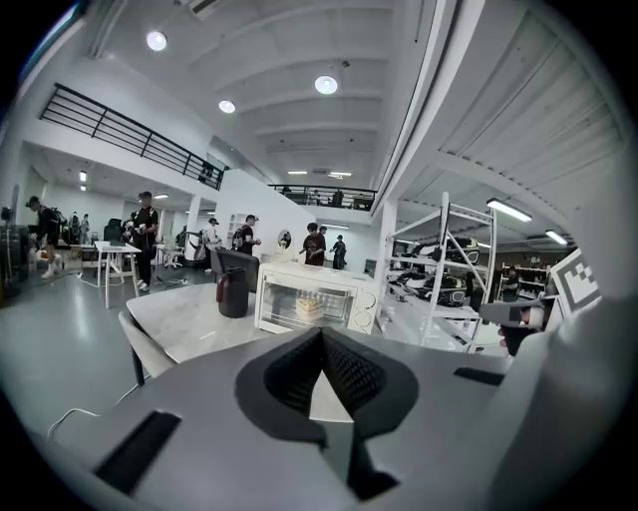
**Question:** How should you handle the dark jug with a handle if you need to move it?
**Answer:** Grip it firmly by its handle or body and keep it upright in case there is liquid inside.

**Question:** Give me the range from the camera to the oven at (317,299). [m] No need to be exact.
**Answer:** 0.6 meters.

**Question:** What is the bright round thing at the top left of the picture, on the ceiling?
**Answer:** A ceiling light

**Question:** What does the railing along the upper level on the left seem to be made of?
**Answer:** Dark painted metal

